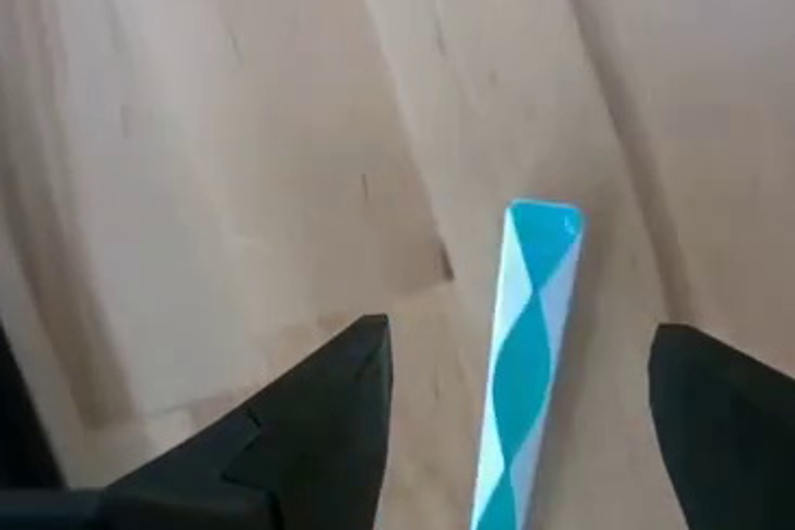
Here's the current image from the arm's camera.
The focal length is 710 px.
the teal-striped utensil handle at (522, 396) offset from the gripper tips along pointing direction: 1.5 cm
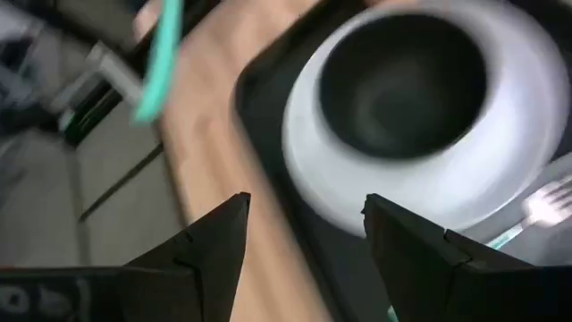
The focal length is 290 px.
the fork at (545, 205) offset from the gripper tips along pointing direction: 11.7 cm
